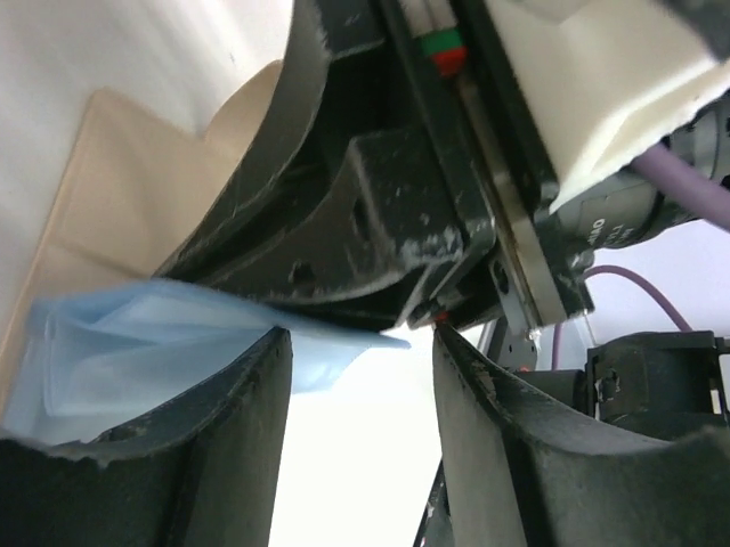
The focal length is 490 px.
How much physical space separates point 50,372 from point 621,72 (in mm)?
144

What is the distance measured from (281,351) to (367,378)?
5.39 inches

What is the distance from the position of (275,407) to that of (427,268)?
62 mm

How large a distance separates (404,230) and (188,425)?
45 millimetres

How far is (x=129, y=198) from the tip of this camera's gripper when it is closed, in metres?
0.09

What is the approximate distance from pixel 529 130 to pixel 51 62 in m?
0.15

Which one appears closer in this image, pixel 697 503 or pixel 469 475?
pixel 697 503

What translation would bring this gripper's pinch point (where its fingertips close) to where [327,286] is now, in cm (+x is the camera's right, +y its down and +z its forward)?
(-0.7, -1.6, -4.5)

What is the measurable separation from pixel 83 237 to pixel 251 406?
9.4 centimetres

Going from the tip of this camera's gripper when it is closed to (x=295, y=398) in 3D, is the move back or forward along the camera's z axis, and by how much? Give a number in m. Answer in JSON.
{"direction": "forward", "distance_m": 0.064}

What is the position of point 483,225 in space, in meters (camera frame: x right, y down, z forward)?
(0.017, -0.007, 0.071)

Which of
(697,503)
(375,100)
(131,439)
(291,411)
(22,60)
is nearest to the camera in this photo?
(697,503)

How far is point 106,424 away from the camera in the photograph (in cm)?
13.7

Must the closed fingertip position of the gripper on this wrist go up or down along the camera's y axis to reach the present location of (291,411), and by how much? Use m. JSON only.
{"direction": "down", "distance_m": 0.040}

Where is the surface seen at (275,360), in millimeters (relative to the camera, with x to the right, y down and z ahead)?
(-22, 21, 120)

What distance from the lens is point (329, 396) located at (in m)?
0.23

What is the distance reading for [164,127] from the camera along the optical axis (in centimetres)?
18.1

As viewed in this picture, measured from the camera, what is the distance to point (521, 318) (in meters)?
0.08

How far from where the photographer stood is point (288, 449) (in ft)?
0.68

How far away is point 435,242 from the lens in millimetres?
72

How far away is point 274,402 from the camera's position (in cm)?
11.7

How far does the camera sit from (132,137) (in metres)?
0.17

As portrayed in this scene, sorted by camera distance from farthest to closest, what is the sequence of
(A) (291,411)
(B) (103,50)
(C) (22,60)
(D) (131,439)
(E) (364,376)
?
(E) (364,376) → (A) (291,411) → (B) (103,50) → (C) (22,60) → (D) (131,439)

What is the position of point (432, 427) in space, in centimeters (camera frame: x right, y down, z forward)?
(4.2, 9.5, 30.3)

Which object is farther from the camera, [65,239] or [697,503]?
[65,239]

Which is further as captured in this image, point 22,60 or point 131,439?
point 22,60

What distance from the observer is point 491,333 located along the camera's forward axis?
1.310 ft
